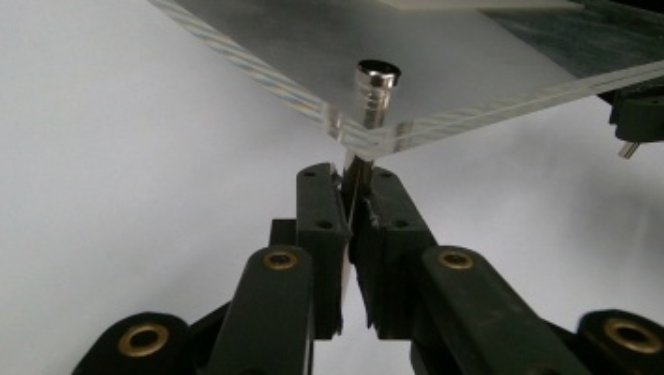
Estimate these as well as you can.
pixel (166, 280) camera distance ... 15.1 cm.
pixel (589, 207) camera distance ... 27.8 cm.
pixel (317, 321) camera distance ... 8.3 cm.
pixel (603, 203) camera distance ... 28.6 cm.
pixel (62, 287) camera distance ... 13.7 cm.
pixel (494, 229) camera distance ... 23.2 cm.
